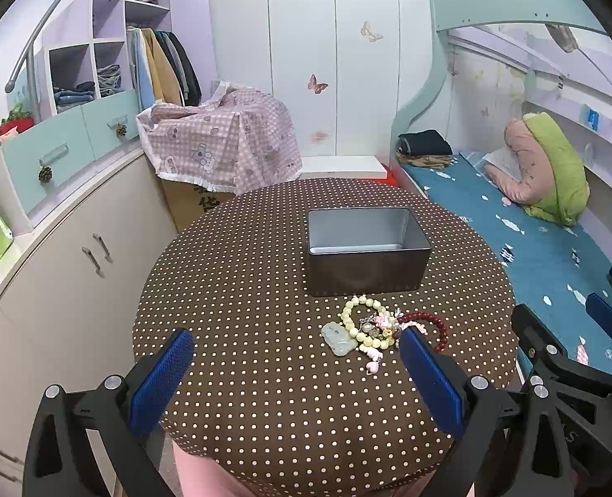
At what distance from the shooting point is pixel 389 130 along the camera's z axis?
5.079 feet

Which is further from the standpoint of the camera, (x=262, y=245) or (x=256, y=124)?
(x=256, y=124)

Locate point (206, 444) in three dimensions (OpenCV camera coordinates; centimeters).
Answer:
(-9.1, 18.0, 17.0)

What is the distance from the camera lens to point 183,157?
920 mm

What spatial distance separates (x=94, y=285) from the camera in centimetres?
60.5

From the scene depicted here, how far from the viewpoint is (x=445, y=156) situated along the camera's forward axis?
53.64 inches

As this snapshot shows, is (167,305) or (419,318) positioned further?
(167,305)

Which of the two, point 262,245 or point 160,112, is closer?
point 262,245

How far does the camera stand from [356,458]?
16.1cm

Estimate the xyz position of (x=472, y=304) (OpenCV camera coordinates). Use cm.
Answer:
(22.3, 7.2, 28.2)

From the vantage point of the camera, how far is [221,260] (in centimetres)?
37.6

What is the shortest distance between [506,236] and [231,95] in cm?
161.3

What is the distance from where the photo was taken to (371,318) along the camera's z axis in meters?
0.277

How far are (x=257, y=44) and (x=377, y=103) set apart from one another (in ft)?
2.819

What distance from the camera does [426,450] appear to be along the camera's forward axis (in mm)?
155

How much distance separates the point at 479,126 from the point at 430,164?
0.665 meters

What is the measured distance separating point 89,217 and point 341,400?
2.845ft

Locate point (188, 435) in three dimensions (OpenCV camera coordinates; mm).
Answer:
(-112, 177, 175)

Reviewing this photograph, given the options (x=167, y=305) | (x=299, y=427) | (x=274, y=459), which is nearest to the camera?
(x=274, y=459)

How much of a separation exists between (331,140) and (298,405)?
1672 mm

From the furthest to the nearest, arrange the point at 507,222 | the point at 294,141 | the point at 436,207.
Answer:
the point at 294,141
the point at 507,222
the point at 436,207

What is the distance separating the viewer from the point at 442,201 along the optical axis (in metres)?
1.076

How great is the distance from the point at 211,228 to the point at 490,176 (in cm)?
163.5
